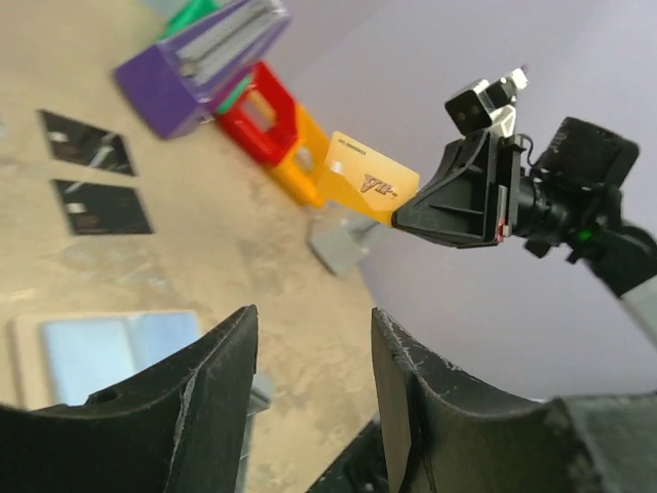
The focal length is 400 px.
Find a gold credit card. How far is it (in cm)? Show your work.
Location: (363, 180)
Opposite edges: (352, 209), (380, 153)
Span in pixels = √((380 − 352)² + (209 − 153)²) = 63 px
Actual span ≈ 5.1 cm
Depth = focal length × actual span ÷ span in pixels = 400 × 5.1 ÷ 63 = 32.4 cm
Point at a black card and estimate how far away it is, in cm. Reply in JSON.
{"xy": [97, 210], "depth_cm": 34.9}
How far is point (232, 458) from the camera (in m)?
0.107
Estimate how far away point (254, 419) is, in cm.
38.4
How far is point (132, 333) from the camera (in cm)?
32.1
